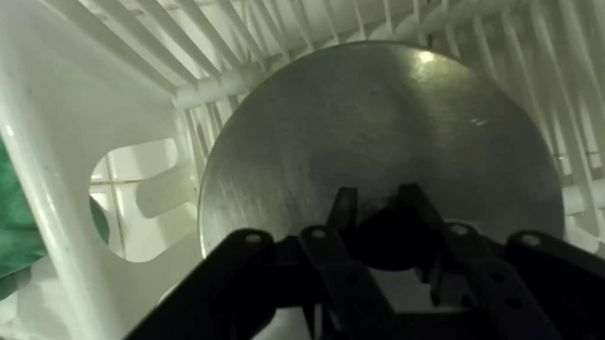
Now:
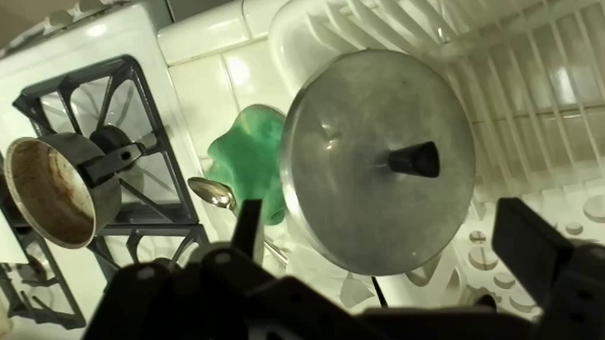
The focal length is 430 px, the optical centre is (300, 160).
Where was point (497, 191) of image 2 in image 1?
hidden
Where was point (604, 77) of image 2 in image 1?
hidden
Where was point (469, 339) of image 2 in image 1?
on the gripper
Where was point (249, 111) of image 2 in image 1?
out of view
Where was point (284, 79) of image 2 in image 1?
out of view
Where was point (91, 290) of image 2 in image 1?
out of view
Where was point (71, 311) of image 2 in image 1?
out of view
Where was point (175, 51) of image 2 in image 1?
out of view
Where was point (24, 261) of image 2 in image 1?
out of view
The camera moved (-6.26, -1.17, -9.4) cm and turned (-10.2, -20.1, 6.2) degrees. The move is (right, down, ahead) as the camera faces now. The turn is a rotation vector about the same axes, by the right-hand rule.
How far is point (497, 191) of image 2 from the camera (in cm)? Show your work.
In image 1: hidden, so can't triangulate
Estimated depth ~ 36.5 cm
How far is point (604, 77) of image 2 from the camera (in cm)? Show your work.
In image 1: hidden, so can't triangulate
Estimated depth ~ 30.0 cm
